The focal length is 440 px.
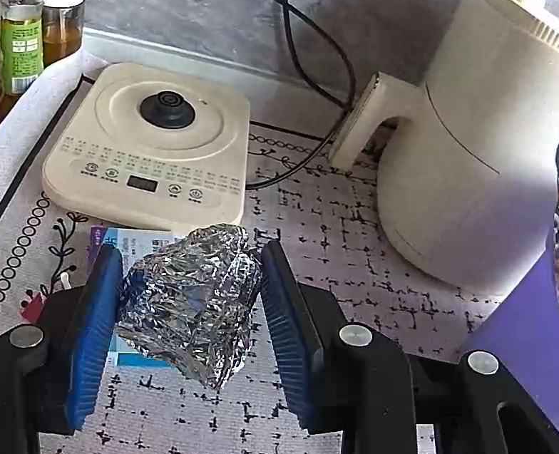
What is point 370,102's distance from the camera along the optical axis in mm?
397

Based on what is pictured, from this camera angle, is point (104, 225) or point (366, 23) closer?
point (104, 225)

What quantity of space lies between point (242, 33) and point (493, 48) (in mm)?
280

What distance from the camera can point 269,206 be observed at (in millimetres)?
419

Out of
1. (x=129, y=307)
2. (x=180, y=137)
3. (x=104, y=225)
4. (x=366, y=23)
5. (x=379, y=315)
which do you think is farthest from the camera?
(x=366, y=23)

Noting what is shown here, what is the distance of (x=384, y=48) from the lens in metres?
0.474

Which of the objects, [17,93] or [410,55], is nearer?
[17,93]

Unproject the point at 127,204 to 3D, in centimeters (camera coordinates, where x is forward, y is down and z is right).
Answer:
(32.4, -1.6, -11.7)

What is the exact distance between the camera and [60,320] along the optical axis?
82 millimetres

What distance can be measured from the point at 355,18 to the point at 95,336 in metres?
0.459

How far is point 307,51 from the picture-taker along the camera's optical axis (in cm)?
47.3

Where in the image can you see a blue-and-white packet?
[120,239]

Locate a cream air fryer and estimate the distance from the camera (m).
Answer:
(495, 145), 0.316 m

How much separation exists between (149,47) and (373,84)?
257 millimetres

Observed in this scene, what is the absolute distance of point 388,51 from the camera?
477 mm

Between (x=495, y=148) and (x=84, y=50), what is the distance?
0.445m

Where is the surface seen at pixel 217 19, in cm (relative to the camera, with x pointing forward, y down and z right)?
(44.1, -22.8, -6.4)

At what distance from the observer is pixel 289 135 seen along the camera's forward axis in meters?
0.512

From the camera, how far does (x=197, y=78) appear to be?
1.563 ft
